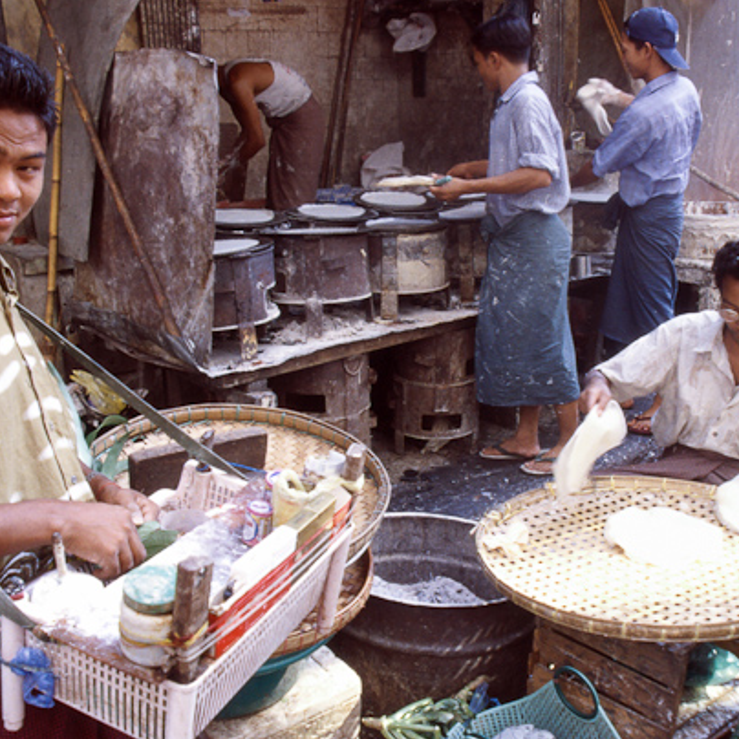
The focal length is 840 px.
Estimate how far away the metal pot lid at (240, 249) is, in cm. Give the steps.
Opposite edges: (213, 248), (261, 244)
Actual span ≈ 23.8 cm
Span in pixels = √((261 − 213)² + (248 − 244)²) = 48 px
Distance = focal length × actual span / span in pixels = 840 × 23.8 / 48 = 416.5 cm
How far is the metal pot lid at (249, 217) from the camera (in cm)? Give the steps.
Opposite edges: (214, 219), (277, 219)
Actual span ≈ 34.4 cm
Span in pixels = 277 − 214 = 63 px
Distance = focal length × actual span / span in pixels = 840 × 34.4 / 63 = 458.7 cm
